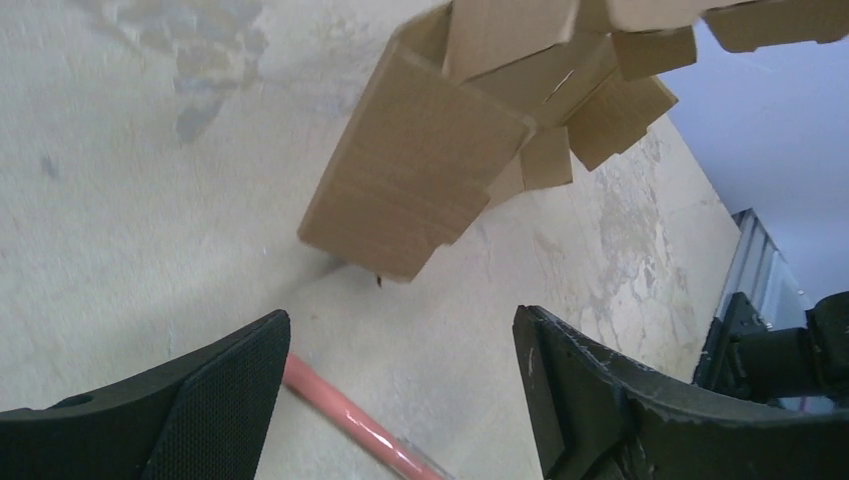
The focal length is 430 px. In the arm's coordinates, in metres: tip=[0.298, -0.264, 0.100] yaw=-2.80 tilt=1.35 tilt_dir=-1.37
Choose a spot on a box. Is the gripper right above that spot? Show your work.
Box: at (582, 105)
Where the gripper would land: (322, 358)
Offset right in the picture: about 0.142 m
Offset up in the picture: about 0.180 m
Picture right, in the arm's axes = (cos(yaw), sin(yaw)) = (cos(-2.80), sin(-2.80)) = (-0.942, -0.335)
Picture up, in the arm's axes = (-sin(yaw), cos(yaw)) = (0.335, -0.942)
Move = offset right * picture right + offset up * picture up = 0.142 * (-0.942, -0.335) + 0.180 * (0.335, -0.942) = (-0.073, -0.217) m
Target = tip + move = (0.298, -0.264) + (-0.073, -0.217) = (0.225, -0.481) m
Length of the move = sqrt((-0.073)^2 + (-0.217)^2) = 0.229 m
Lined up (within 0.02 m)? 0.229 >= 0.02, so no
